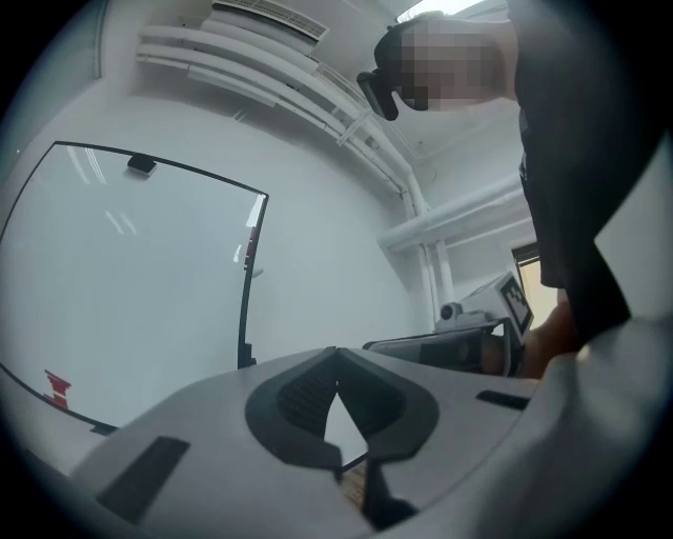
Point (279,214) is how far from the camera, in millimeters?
982 millimeters
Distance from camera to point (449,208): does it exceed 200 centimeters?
no
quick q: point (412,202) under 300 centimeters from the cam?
yes
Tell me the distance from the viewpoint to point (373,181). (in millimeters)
1976 millimeters
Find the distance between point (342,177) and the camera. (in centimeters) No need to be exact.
154 centimeters
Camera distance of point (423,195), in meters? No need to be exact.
1.63 meters
